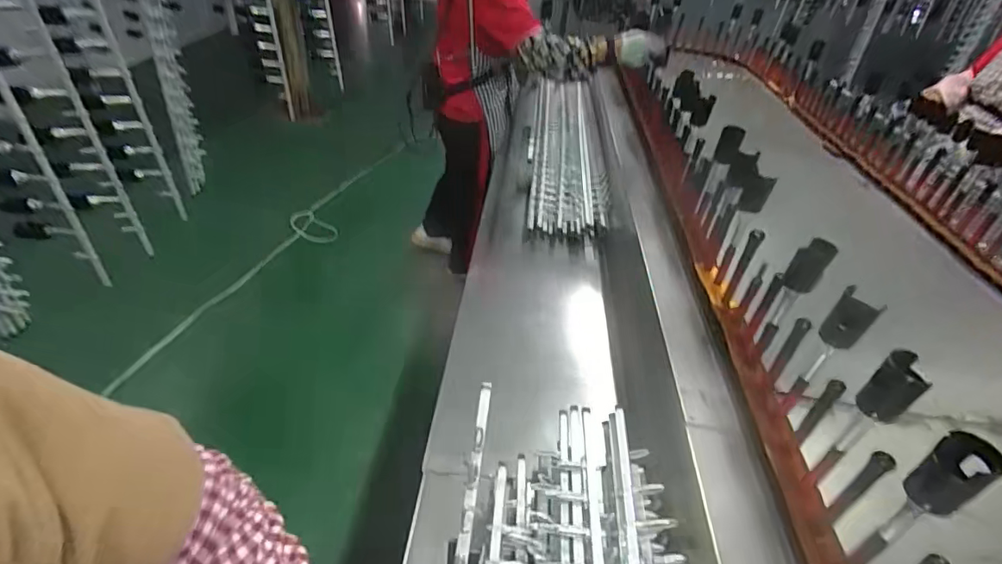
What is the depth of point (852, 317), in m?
0.598
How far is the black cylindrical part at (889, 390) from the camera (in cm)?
51.7
